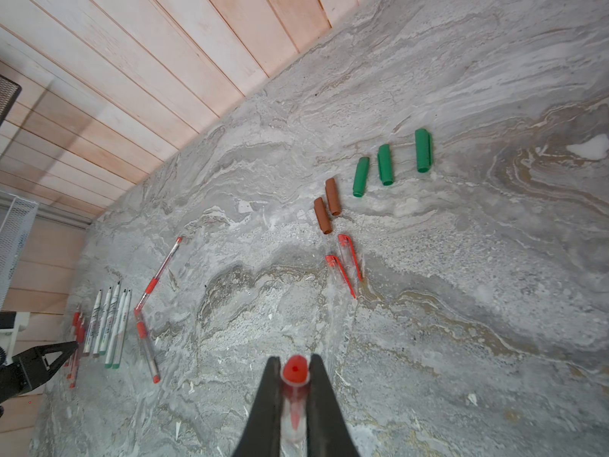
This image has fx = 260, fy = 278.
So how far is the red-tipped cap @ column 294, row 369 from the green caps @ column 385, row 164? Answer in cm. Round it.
Straight line: 23 cm.
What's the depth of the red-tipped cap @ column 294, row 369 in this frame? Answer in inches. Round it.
Maybe 3 in.
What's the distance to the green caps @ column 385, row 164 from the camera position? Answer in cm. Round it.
It's about 27 cm away.
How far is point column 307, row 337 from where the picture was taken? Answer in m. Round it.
It's roughly 0.27 m from the lens.
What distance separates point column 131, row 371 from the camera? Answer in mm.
I'd say 423 mm.
